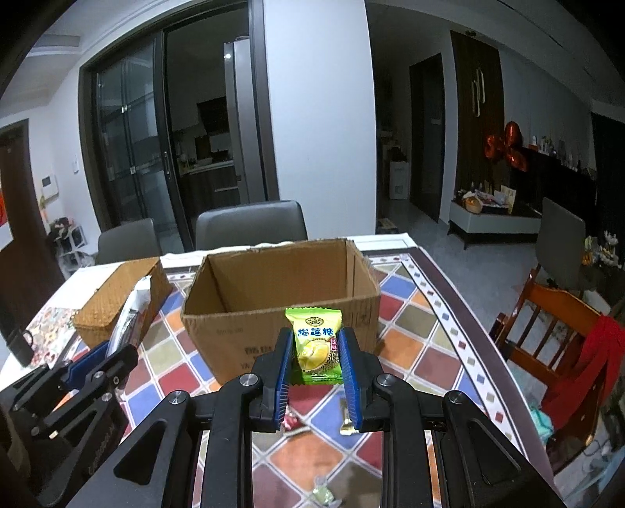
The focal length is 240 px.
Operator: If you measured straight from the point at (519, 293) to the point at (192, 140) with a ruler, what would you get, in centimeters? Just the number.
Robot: 447.9
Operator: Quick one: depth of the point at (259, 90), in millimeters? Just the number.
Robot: 1035
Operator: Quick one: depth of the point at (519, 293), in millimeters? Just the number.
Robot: 1428
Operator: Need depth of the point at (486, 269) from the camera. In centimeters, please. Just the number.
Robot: 173.5
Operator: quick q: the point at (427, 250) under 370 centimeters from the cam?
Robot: Yes
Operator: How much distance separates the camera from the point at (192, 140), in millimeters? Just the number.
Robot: 3008
